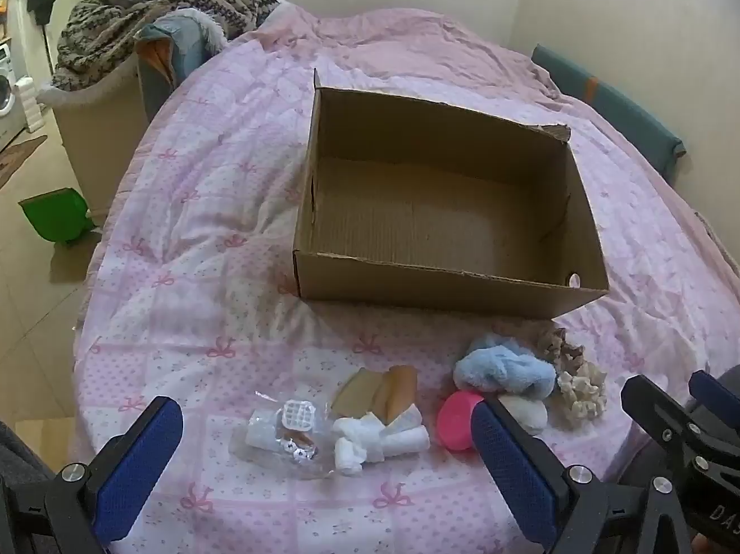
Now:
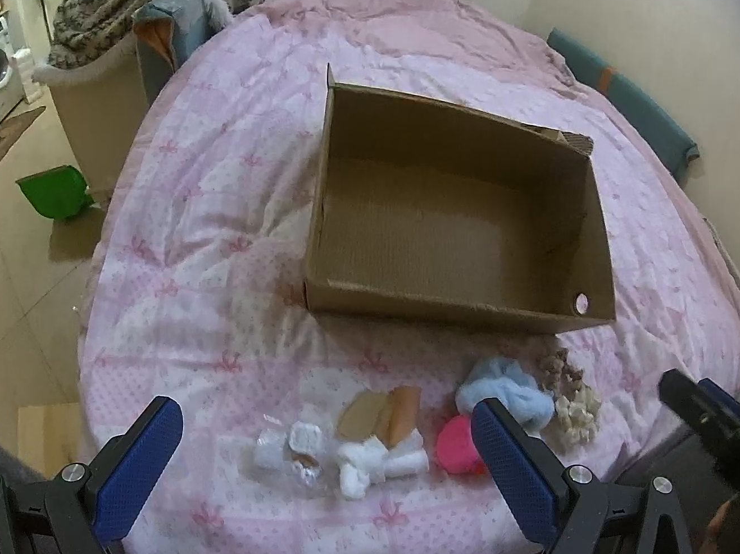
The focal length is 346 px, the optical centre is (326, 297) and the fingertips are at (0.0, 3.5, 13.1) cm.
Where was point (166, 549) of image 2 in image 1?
[151, 538]
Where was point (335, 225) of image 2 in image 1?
[326, 219]
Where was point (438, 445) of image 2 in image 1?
[438, 424]
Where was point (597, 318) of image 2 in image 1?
[590, 288]
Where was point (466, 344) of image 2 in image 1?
[462, 325]
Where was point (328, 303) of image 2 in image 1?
[320, 288]
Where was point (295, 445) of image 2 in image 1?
[287, 423]
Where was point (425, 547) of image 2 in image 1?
[432, 531]
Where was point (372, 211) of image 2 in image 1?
[364, 204]
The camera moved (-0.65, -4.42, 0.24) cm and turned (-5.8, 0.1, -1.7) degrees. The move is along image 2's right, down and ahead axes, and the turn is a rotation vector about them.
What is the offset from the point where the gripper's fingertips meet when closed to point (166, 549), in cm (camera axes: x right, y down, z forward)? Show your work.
Match in image 1: (151, 538)
Lens distortion: too large to triangulate
Depth ≈ 18.4 cm
Right of the camera ≈ -11.8 cm
Down from the camera ≈ 18.5 cm
From the fingertips = (right, down, depth) − fingertips = (-11.8, 18.5, 18.4) − (0.0, 3.5, 13.1) = (-11.8, 15.0, 5.3) cm
Is that point where the fingertips would close? no
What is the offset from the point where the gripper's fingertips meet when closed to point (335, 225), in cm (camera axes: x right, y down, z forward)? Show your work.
Match in image 1: (326, 219)
Lens distortion: small
Corrected for the turn = (326, 219) rotated by (5.8, -0.1, 1.7) degrees = (328, 181)
Shift in y = 181 − 225 = -44 px
Pixels from centre = 181 − 297 = -116 px
Depth = (focal length × move down − pixels from centre × move ahead) / shift = (346 × (-4.42) − (-116) × 0.24) / (-44) = (-1529.32 − (-27.84)) / (-44) = -1501.48 / (-44) = 34.1 cm
Right of the camera = (x − centre x) × depth / focal length = (335 − 326) × 34.1 / 346 = 0.9 cm
Down from the camera = (y − centre y) × depth / focal length = (225 − 297) × 34.1 / 346 = -7.1 cm
From the fingertips = (right, down, depth) − fingertips = (0.9, -7.1, 34.1) − (0.0, 3.5, 13.1) = (0.9, -10.6, 21.0) cm
Is that point where the fingertips would close? no
